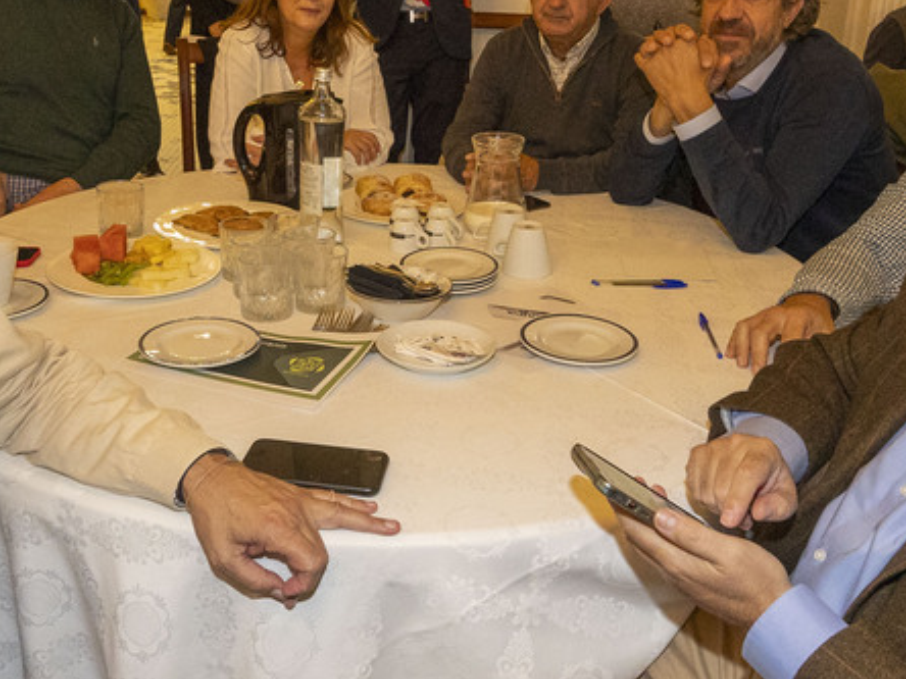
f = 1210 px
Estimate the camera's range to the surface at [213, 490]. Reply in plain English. 1.24 meters.
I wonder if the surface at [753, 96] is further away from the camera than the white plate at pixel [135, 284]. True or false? true
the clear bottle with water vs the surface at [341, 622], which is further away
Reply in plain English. It's the clear bottle with water.
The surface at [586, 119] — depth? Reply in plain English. Depth: 2.63 meters.
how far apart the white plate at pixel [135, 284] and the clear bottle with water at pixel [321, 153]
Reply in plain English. ~0.41 meters
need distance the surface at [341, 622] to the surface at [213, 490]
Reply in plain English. I get 0.19 meters.
